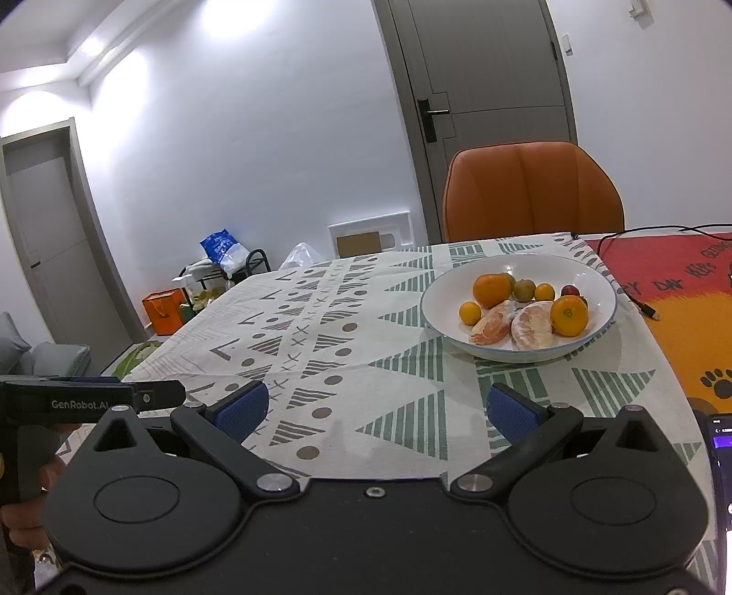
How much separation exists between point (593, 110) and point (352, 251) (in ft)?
4.807

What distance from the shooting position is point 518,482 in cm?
5.4

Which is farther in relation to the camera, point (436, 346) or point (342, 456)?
point (436, 346)

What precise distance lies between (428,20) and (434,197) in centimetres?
97.8

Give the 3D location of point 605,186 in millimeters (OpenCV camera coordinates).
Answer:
(568, -287, 670)

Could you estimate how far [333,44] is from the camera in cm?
141.7

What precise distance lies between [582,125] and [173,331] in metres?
3.010

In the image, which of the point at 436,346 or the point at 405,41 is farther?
the point at 405,41

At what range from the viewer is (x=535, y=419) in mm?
89

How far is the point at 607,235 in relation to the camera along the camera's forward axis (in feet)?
1.559

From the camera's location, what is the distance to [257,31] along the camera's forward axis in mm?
1414

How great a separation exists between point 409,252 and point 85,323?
2.680 metres

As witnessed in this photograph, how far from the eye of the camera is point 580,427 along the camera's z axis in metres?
0.075

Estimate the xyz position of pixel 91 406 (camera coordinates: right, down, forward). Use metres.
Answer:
(-0.153, 0.056, 0.129)

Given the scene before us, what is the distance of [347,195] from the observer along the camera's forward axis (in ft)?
5.922

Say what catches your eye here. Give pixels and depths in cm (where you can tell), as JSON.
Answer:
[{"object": "green fruit", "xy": [524, 289], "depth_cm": 35.9}, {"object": "orange chair", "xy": [533, 192], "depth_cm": 77.7}, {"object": "dark red fruit", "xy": [568, 289]}, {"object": "phone", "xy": [721, 458]}, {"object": "white bowl", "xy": [439, 316]}, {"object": "black cable", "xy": [641, 307]}]

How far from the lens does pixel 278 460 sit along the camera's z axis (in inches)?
9.72

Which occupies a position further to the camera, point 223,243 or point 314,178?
point 223,243
